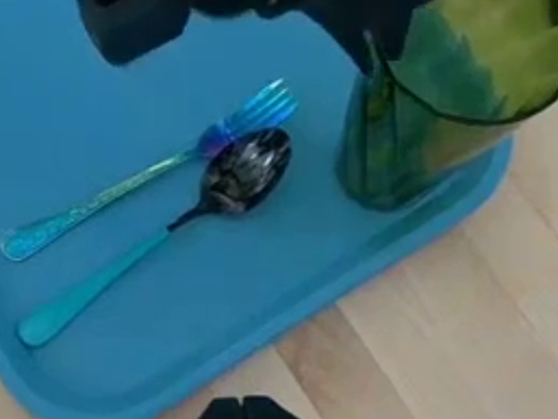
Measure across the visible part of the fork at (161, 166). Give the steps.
Actual span ~ 21.1 cm
Edges: (4, 255), (292, 94)
Span in the image = sqrt((292 - 4)**2 + (255 - 94)**2) = 330 px
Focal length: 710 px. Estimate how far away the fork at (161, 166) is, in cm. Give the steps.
Depth = focal length * actual span / span in the image = 710 * 21.1 / 330 = 45.4 cm
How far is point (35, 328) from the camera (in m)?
0.431
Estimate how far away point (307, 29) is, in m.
0.469
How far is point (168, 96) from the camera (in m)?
0.462
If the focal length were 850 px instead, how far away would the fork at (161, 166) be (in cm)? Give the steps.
Depth = focal length * actual span / span in the image = 850 * 21.1 / 330 = 54.3 cm
